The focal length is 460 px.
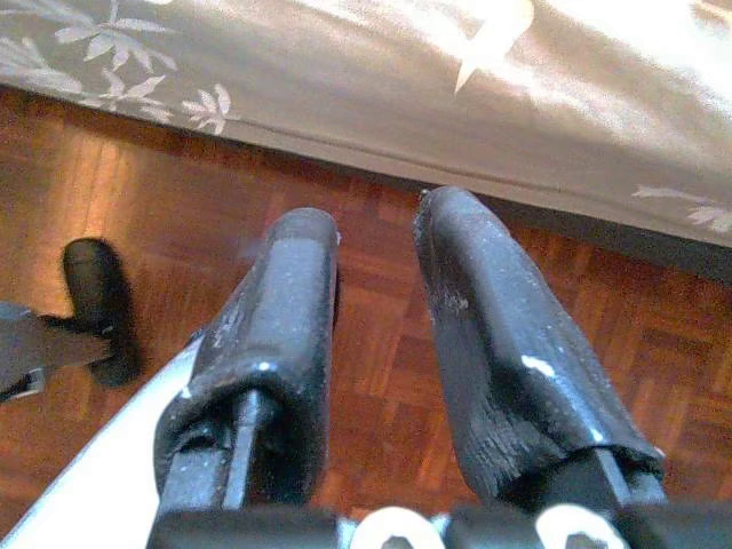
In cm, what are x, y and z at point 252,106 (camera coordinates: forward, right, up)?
(35.8, -8.7, 12.8)

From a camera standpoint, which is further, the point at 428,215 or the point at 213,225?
the point at 213,225

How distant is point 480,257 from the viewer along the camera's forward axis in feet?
0.223

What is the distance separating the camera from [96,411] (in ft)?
2.215

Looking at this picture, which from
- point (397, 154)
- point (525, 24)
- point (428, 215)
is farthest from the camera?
point (397, 154)

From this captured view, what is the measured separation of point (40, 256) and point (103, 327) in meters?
0.131

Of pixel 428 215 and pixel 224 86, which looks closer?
pixel 428 215

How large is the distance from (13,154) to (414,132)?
576mm

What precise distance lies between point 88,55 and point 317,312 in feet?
1.185

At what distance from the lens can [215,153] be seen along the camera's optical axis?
2.105 ft

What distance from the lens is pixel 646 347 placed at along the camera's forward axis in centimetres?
78.2

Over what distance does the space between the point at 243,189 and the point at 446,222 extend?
61.4 cm

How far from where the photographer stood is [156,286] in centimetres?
65.9

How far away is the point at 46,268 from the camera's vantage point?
2.090 ft

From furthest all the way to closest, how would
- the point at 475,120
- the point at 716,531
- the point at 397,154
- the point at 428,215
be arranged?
the point at 397,154 → the point at 475,120 → the point at 428,215 → the point at 716,531

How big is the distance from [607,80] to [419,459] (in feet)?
2.152

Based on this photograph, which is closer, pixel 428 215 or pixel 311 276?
pixel 311 276

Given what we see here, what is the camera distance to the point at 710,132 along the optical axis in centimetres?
26.9

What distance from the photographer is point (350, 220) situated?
2.247ft

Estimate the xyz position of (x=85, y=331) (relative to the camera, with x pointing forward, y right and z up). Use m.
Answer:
(0.607, -0.370, -0.081)

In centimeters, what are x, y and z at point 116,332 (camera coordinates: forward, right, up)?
(64.9, -35.1, -8.8)

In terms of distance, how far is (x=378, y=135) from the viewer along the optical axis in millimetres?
358

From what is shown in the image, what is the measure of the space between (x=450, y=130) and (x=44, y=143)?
0.574 metres
